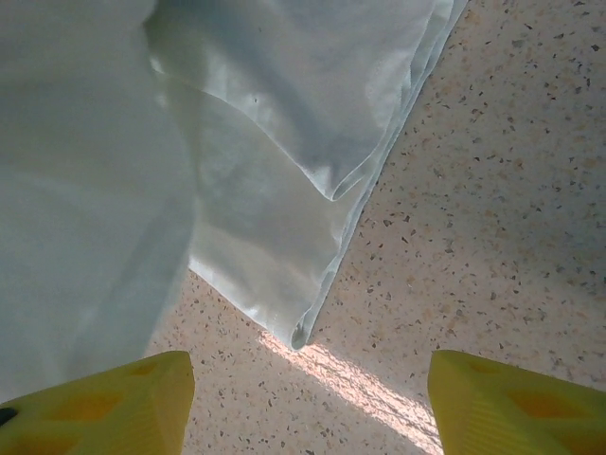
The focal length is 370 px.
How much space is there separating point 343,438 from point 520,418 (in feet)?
0.489

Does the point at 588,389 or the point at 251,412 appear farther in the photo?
the point at 251,412

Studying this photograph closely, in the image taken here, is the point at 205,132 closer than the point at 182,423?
No

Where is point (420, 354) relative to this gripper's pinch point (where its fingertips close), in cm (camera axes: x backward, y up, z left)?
(-7.6, -2.2, -5.2)

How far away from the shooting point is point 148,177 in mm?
223

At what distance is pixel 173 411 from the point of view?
8.2 cm

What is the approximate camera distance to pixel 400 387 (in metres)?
0.174

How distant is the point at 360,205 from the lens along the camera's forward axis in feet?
0.607

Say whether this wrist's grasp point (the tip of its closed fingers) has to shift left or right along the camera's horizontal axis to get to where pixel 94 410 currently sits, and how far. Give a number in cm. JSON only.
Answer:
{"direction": "left", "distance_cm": 4.3}

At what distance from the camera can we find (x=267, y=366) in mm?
213

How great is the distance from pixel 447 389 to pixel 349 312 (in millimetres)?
105

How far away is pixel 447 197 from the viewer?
16.6 cm

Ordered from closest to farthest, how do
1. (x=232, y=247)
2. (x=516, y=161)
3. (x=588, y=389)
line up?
(x=588, y=389) < (x=516, y=161) < (x=232, y=247)

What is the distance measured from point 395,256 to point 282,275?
63 millimetres

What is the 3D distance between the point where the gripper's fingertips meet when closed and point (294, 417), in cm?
13.0

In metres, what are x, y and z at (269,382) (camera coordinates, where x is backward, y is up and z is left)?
(-0.213, -0.087, 0.020)

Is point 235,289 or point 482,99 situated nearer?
point 482,99

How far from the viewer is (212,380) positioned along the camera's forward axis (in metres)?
0.236

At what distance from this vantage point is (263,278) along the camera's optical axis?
212mm

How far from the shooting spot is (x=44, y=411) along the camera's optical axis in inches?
2.54

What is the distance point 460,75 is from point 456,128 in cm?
2.5

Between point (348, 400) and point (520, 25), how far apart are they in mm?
189

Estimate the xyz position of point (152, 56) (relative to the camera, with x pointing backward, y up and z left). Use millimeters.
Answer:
(-236, 112, 97)

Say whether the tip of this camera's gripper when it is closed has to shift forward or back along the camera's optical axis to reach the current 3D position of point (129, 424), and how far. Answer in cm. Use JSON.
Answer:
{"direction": "back", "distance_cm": 2.9}

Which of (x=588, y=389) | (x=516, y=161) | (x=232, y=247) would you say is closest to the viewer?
(x=588, y=389)

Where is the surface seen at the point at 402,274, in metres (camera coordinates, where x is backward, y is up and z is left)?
(-0.175, -0.020, -0.046)

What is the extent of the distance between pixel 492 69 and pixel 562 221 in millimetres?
71
